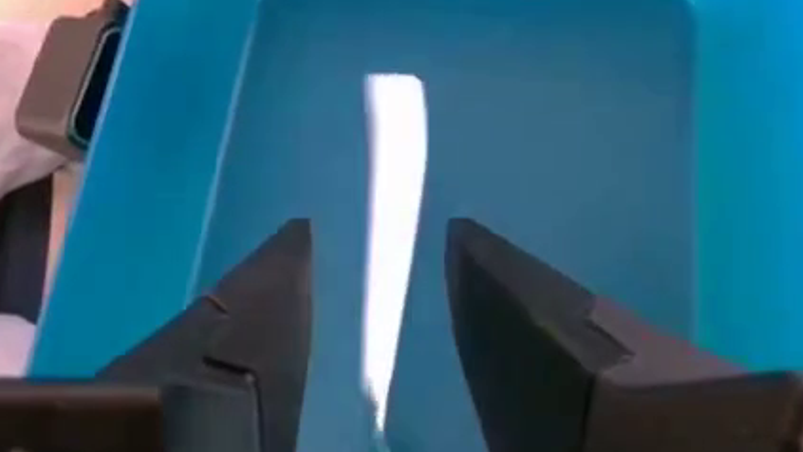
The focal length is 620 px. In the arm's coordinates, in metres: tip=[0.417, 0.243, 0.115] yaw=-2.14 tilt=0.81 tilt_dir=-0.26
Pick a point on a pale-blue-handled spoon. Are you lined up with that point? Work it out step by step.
Pale-blue-handled spoon: at (392, 219)
Spot straight below the gripper: (462, 326)
Gap right in the image ≈ -0.021 m
Gap up in the image ≈ 0.036 m
Image right, in the arm's axes = (cos(yaw), sin(yaw)) = (cos(-2.14), sin(-2.14)) = (-0.539, -0.842)
Image up, in the arm's axes = (-sin(yaw), cos(yaw)) = (0.842, -0.539)
Move = gap right × image right + gap up × image up = -0.021 × (-0.539, -0.842) + 0.036 × (0.842, -0.539) = (0.042, -0.002) m
New position = tip + move = (0.417, 0.243) + (0.042, -0.002) = (0.459, 0.241) m
Length of the move = √(0.042² + (-0.002)²) = 0.042 m
Lined up (within 0.02 m)? 0.042 ≥ 0.02, so no
